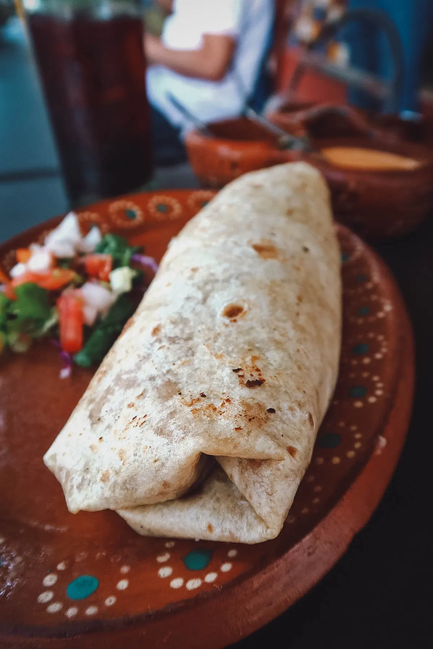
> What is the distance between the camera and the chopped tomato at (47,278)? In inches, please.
11.2 in
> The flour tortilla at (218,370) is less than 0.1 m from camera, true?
no
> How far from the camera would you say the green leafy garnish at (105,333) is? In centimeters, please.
26.6 cm
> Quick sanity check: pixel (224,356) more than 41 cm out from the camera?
no
